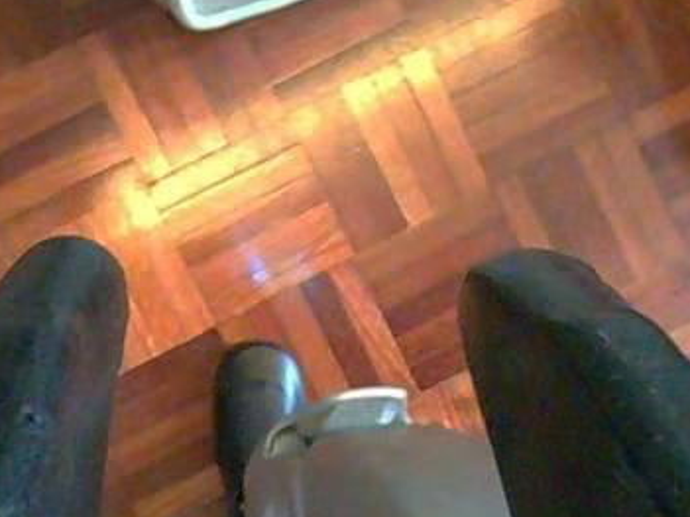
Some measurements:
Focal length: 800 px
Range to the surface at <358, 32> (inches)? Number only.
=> 26.1
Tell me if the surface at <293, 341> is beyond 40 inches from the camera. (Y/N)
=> N
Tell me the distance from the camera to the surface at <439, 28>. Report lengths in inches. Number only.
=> 26.6
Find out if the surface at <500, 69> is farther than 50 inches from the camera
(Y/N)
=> N
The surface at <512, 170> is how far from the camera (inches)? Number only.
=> 27.3
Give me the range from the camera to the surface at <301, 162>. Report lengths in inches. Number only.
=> 25.9
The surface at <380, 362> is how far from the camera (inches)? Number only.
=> 26.6
